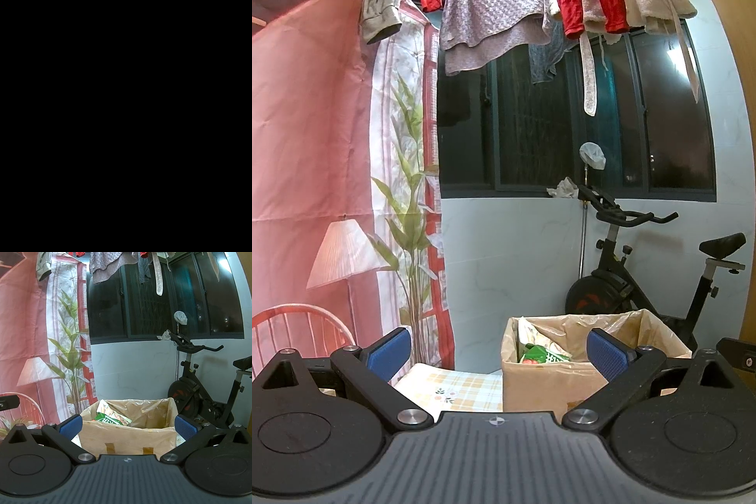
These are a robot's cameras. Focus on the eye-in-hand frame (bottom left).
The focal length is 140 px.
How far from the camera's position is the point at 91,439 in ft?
1.322

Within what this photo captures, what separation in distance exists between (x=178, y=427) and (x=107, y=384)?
4.384 feet

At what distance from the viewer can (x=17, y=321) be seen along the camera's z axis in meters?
0.499

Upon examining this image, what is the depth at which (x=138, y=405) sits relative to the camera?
55.0 cm

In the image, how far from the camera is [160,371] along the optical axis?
5.649ft

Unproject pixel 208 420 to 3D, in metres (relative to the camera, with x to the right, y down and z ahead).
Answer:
(0.806, 0.413, 1.200)

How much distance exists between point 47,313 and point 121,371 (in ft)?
3.133

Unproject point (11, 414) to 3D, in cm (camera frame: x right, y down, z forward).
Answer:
(-51.7, 15.9, 48.1)

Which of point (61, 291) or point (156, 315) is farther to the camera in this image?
point (156, 315)

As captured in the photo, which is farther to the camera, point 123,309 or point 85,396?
point 123,309

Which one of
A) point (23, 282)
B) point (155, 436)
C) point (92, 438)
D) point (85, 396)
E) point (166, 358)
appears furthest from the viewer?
point (166, 358)

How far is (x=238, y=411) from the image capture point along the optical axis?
108.9 cm

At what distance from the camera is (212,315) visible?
1.367m

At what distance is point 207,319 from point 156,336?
27.47 inches

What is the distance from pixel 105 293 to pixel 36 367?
1266 mm

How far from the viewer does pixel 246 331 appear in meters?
0.930

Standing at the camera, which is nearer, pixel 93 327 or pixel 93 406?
pixel 93 406

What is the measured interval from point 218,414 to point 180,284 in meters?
1.809

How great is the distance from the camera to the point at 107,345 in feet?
4.576

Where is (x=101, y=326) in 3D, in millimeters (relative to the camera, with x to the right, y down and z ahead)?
(-265, -563, 1507)

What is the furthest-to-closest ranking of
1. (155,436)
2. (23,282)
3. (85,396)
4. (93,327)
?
1. (93,327)
2. (85,396)
3. (23,282)
4. (155,436)

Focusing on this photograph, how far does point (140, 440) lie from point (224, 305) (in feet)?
5.281

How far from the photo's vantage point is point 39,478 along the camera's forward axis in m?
0.037
